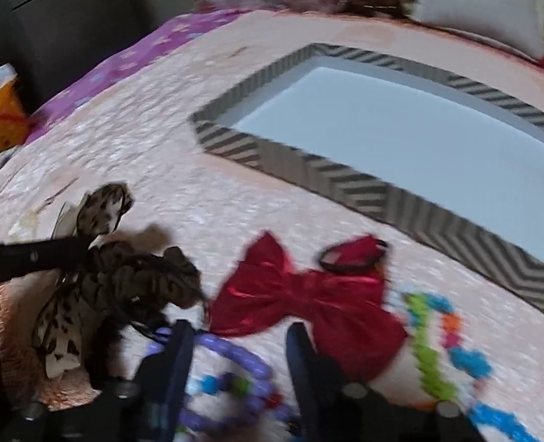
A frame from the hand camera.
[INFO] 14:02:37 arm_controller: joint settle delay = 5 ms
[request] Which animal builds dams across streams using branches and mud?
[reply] The beaver.
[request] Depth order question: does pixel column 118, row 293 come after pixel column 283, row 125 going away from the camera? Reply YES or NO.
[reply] NO.
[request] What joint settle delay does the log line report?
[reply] The log line reports a joint settle delay of 5 ms.
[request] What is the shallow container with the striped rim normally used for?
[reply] It is normally used for holding or carrying small items.
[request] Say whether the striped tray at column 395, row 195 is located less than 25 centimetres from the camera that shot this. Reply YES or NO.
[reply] YES.
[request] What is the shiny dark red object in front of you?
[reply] A hair bow.
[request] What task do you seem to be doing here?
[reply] I seem to be picking up hair accessories, probably to put them in the tray.
